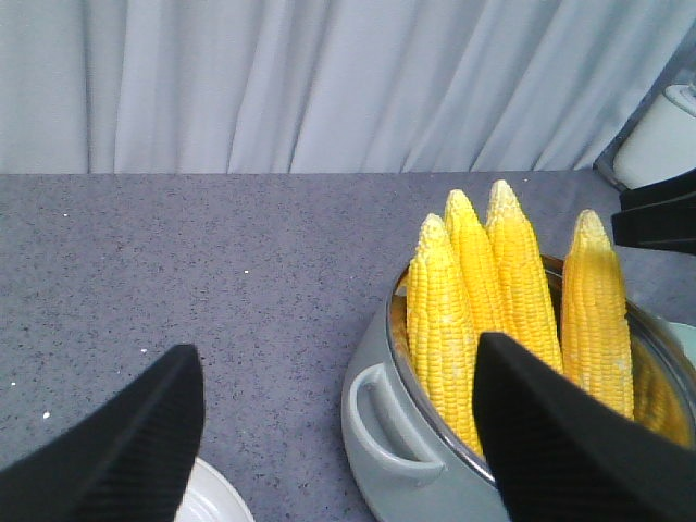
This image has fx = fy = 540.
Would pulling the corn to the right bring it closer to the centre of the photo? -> no
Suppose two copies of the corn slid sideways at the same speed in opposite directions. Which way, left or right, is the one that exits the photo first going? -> right
